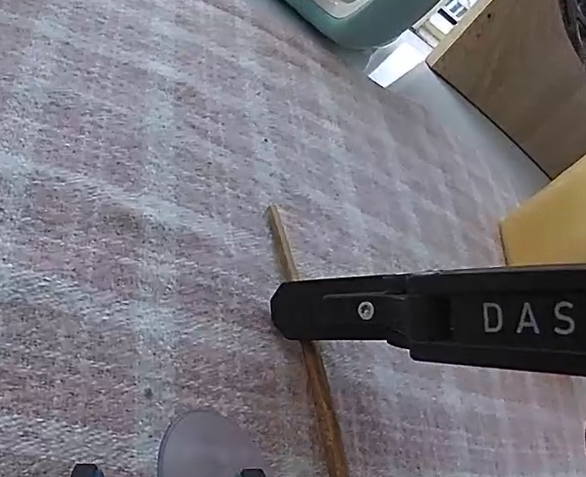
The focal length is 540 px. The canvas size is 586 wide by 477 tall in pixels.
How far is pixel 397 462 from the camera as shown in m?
0.188

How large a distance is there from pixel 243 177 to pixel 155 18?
0.098 m

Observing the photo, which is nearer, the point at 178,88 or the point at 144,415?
the point at 144,415

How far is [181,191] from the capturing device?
0.186 meters

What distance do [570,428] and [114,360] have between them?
0.320 meters

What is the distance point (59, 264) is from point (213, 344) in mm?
51

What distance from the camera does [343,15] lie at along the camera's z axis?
0.329 m

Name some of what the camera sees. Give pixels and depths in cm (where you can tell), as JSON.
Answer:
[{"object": "thin wooden chopstick", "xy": [325, 406], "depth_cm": 17.5}, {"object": "clear plastic spoon", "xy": [206, 458]}, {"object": "yellow block", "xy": [583, 222], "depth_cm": 31.8}]

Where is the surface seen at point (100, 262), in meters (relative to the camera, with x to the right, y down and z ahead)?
(-0.055, 0.006, 0.148)

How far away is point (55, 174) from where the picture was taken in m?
0.153

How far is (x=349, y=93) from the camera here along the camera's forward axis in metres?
0.330

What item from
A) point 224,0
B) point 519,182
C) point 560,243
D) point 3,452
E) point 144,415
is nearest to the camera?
point 3,452

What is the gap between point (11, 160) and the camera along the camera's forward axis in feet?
0.478

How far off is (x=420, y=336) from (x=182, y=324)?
7.2cm

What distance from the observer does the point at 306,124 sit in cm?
26.9

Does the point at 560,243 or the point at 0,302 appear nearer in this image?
the point at 0,302

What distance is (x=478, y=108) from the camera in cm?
57.1

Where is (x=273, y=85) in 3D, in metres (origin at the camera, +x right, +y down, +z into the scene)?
(-0.007, -0.079, 0.271)
